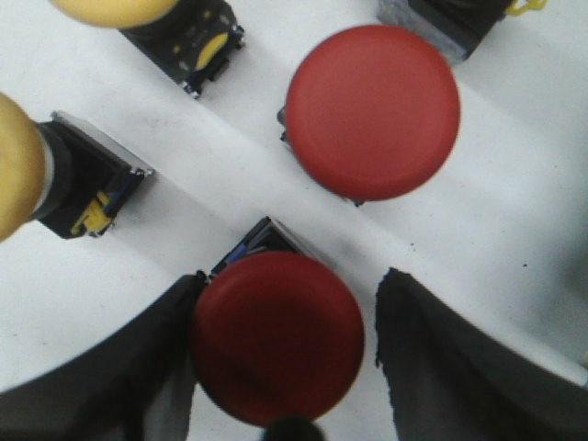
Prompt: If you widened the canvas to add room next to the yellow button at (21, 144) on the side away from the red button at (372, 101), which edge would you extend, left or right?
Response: left

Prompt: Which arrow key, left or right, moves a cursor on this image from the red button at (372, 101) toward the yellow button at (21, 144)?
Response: left

